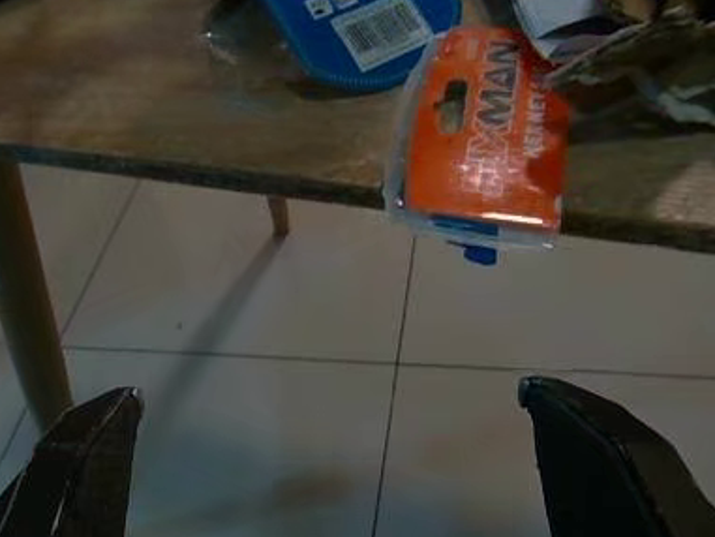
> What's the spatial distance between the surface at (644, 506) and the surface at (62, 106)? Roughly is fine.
285 millimeters.
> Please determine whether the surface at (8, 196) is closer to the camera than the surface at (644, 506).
No.
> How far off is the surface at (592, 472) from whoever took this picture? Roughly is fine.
92 millimeters.
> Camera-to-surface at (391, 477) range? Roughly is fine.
971 millimeters.
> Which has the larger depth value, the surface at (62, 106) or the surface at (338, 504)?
The surface at (338, 504).
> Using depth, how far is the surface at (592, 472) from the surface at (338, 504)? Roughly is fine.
904 millimeters.
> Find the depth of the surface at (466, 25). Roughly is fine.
268 millimeters.
